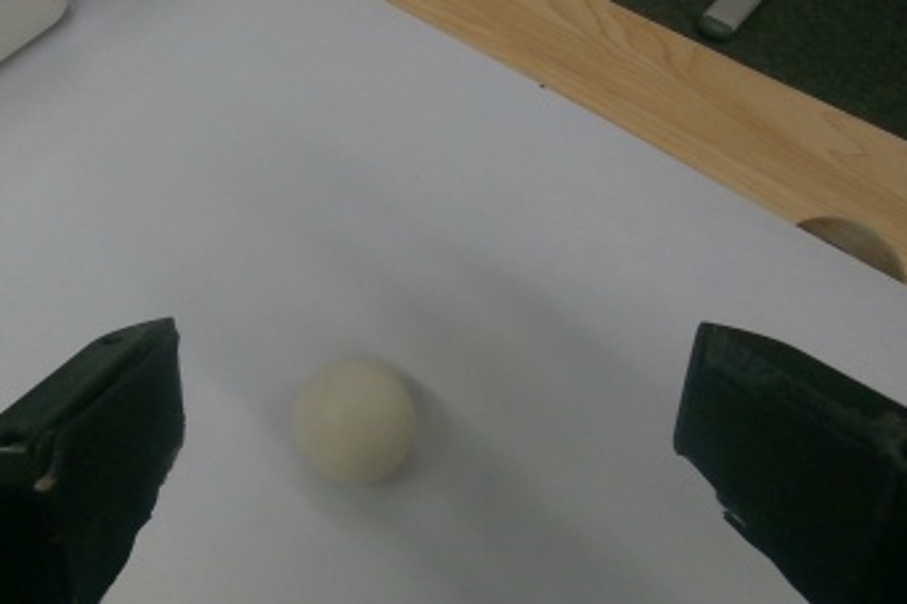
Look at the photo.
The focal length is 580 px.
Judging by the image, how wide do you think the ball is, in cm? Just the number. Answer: 4.0
